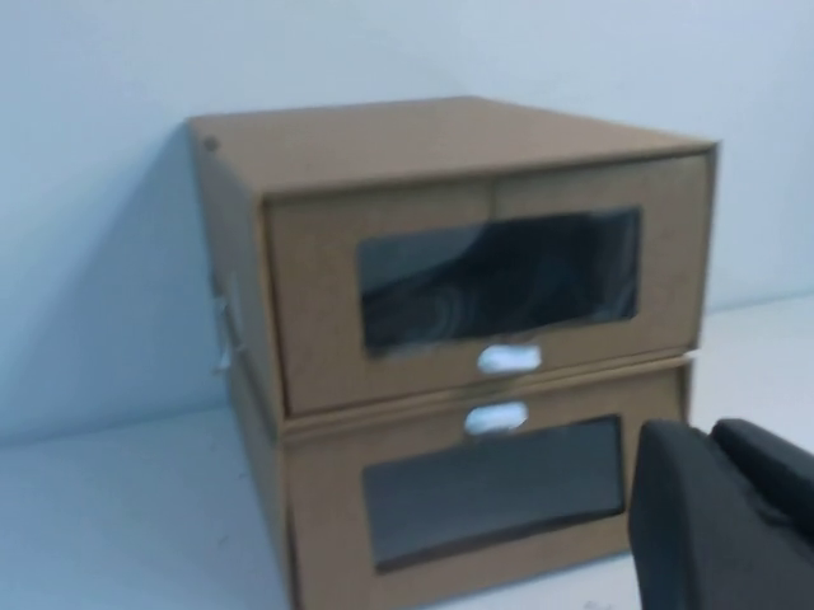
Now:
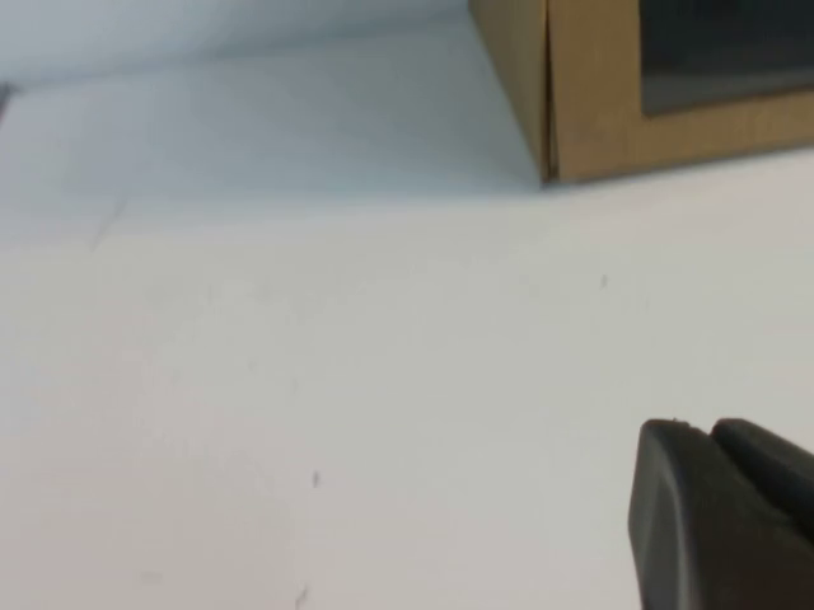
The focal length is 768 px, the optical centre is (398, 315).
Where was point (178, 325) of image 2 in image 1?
out of view
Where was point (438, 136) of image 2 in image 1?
[199, 567]
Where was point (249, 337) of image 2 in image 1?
out of view
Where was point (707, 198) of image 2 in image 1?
out of view
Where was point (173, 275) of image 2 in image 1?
out of view
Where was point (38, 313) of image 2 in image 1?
out of view
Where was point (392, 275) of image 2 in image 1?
out of view
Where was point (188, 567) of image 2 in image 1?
out of view
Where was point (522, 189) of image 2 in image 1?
out of view
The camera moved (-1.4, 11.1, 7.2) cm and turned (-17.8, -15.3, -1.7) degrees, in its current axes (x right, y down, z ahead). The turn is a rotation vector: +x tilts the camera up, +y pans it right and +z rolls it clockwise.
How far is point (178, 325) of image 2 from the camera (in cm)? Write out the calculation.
In image 1: out of view, so can't triangulate
Depth by eye: about 37.3 cm
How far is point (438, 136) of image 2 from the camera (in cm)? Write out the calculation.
In image 1: (199, 567)
Lens distortion: small
With the camera's turn undone = (199, 567) rotated by (17.8, 15.3, 1.7) degrees = (411, 312)
Disparity in y = 312 - 136 = 176 px
Pixels from centre = 312 - 315 = -3 px
Depth = (focal length * move down - pixels from centre * move ahead) / disparity = (768 * 11.1 - (-3) * 7.2) / 176 = (8524.8 - (-21.6)) / 176 = 8546.4 / 176 = 48.6 cm
